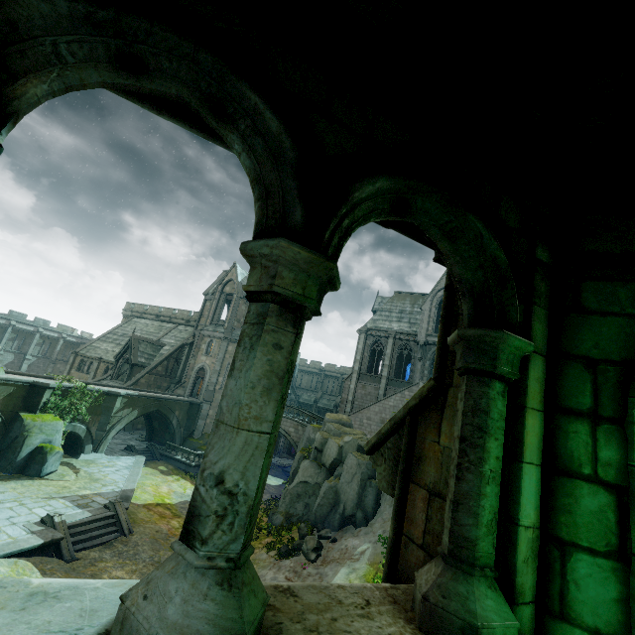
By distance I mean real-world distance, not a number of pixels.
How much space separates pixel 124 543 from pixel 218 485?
19.7m

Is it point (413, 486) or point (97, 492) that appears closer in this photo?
point (413, 486)

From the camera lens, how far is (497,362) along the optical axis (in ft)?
5.86

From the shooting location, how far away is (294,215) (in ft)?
4.52

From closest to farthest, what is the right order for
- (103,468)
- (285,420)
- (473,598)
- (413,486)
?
(473,598)
(413,486)
(103,468)
(285,420)

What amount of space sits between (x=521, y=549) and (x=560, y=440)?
0.63 meters

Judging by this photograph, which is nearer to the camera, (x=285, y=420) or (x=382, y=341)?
(x=285, y=420)

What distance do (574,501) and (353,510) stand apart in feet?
63.7

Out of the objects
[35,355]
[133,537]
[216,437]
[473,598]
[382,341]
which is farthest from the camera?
[35,355]

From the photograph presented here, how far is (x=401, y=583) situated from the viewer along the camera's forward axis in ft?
6.82

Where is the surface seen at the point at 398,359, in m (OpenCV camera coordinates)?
(10.91, 5.69, 42.84)

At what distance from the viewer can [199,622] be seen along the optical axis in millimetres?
1009

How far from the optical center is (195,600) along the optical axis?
104 centimetres

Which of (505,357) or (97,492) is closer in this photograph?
(505,357)

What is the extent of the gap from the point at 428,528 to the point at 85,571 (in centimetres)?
1708

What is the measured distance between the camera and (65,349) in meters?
55.2

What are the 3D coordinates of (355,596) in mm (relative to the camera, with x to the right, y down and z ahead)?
(200, 1465, 1665)

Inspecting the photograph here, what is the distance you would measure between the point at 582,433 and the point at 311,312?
1714 mm

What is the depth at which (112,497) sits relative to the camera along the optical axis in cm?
1809

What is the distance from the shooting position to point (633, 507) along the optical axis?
1.63 metres

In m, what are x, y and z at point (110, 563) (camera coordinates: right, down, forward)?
(-8.97, 10.65, 13.77)

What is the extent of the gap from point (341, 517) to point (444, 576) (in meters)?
19.8

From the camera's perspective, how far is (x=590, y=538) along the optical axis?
166 centimetres
